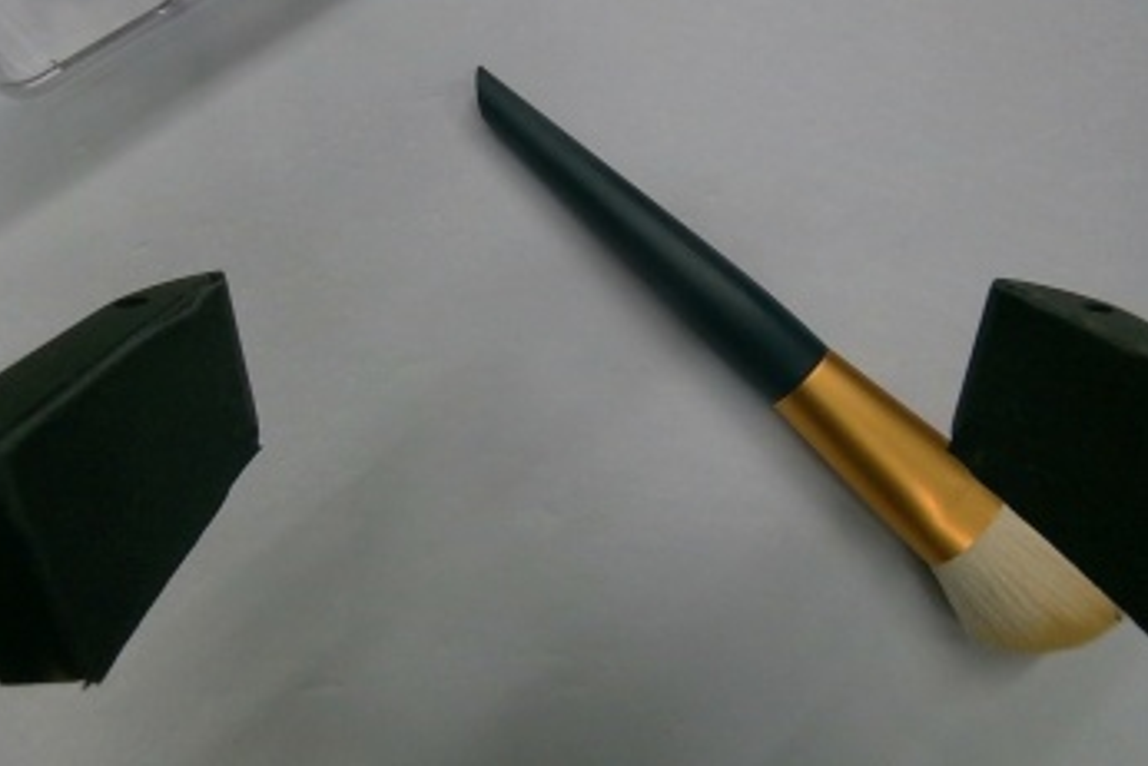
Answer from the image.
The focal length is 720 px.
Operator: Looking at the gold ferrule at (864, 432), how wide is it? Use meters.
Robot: 0.020
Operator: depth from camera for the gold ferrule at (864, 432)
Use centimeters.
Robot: 14.8
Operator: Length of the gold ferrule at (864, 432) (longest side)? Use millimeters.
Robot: 46
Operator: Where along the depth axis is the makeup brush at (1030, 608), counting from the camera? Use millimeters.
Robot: 144
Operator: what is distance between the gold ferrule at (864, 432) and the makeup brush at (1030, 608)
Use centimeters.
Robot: 4.8
